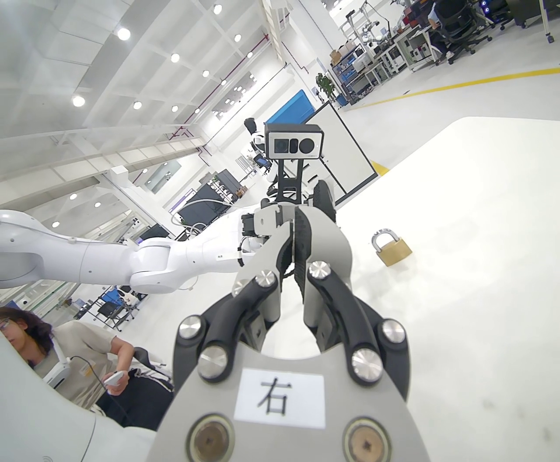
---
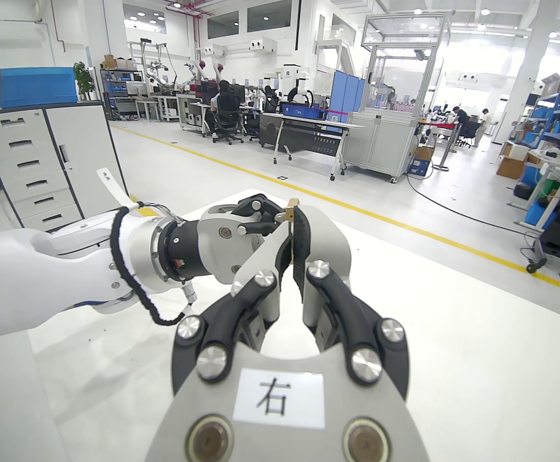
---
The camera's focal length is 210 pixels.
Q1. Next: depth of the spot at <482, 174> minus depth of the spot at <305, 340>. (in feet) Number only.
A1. 10.9

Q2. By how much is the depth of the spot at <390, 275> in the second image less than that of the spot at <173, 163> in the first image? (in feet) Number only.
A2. 19.5

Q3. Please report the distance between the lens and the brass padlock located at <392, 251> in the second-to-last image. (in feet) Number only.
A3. 1.0

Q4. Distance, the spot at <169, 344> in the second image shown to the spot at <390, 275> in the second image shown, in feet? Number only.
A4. 1.4

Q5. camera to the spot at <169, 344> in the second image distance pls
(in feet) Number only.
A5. 0.9

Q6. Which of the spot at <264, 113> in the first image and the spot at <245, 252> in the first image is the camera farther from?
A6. spot at <264, 113> in the first image

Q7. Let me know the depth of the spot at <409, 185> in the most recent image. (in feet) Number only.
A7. 9.4

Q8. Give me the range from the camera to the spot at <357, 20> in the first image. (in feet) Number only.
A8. 17.2

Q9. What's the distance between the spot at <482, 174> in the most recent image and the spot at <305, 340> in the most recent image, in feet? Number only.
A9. 16.3

